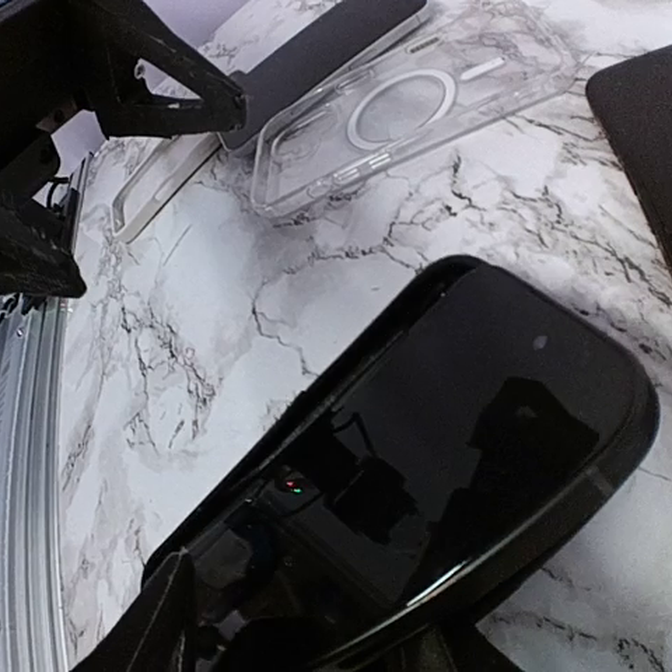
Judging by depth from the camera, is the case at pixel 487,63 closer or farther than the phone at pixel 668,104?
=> farther
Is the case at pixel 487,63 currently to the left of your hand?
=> no
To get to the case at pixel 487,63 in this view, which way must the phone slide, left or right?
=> left
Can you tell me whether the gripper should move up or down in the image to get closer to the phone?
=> up
